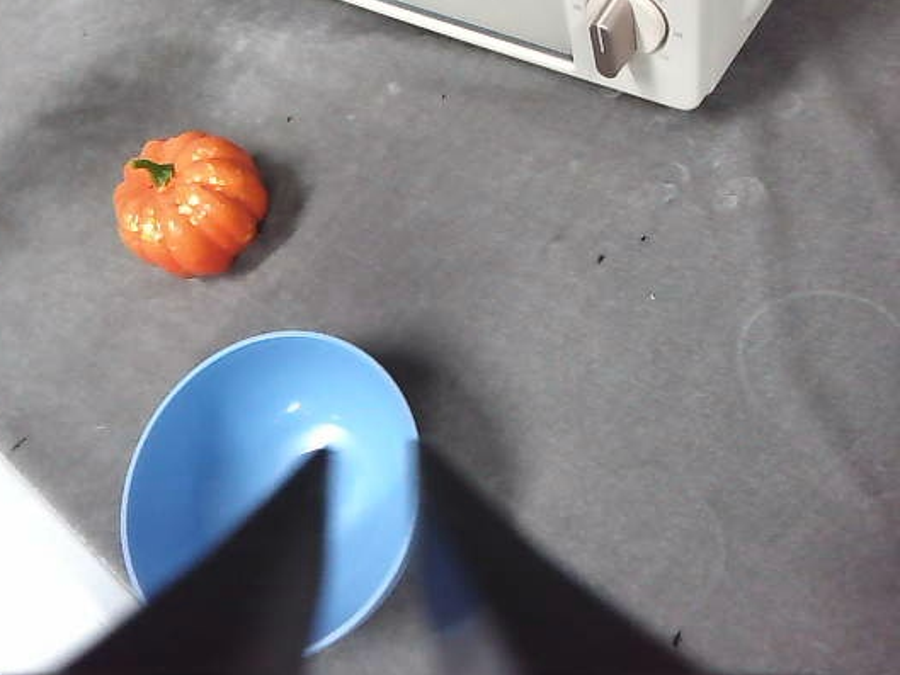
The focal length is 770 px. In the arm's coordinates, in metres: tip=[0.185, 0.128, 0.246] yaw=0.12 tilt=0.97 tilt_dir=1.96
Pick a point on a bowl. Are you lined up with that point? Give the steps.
Bowl: pixel (262, 458)
Spot straight below the gripper: (575, 640)
Gap right in the picture ≈ -0.137 m
Gap up in the picture ≈ 0.085 m
Picture right, in the arm's axes = (cos(yaw), sin(yaw)) = (cos(0.12), sin(0.12)) = (0.993, 0.120)
Picture up, in the arm's axes = (-sin(yaw), cos(yaw)) = (-0.120, 0.993)
Move = gap right × picture right + gap up × picture up = -0.137 × (0.993, 0.120) + 0.085 × (-0.120, 0.993) = (-0.146, 0.068) m
New position = tip + move = (0.185, 0.128) + (-0.146, 0.068) = (0.039, 0.196) m
Length of the move = √((-0.146)² + 0.068²) = 0.161 m
Lined up (within 0.02 m)? 0.161 ≥ 0.02, so no
